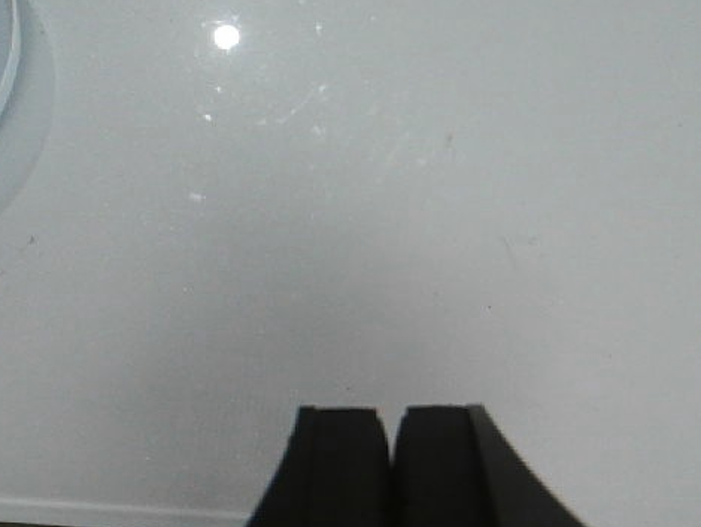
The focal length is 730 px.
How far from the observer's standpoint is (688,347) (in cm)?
31.7

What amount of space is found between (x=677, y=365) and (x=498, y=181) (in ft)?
0.371

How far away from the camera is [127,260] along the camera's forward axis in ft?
1.130

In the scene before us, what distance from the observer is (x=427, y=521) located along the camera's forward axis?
0.284 feet

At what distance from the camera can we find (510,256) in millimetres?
332

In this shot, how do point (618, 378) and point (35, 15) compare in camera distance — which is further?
point (35, 15)

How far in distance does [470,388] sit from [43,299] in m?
0.197

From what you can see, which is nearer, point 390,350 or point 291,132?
point 390,350

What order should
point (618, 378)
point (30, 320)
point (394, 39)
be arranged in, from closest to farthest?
point (618, 378) < point (30, 320) < point (394, 39)

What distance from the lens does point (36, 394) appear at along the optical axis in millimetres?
332

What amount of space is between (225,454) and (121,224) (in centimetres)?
11.7

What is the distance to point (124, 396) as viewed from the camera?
1.079ft

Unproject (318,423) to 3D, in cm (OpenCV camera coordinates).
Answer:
(-0.5, 2.3, 10.7)

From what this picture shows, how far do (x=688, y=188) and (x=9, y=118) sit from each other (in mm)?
324

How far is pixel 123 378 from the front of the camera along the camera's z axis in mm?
331

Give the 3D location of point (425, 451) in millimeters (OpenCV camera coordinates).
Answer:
(10, 26, 101)

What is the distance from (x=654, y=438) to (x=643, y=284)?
67 mm

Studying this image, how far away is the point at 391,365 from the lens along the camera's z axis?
324 millimetres

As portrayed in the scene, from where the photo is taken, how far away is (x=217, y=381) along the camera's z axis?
328 millimetres

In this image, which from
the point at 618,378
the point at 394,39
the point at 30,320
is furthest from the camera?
the point at 394,39

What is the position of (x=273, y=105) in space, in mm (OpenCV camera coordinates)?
(-37, -77, 359)

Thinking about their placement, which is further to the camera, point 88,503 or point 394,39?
point 394,39

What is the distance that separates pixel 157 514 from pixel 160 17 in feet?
0.778
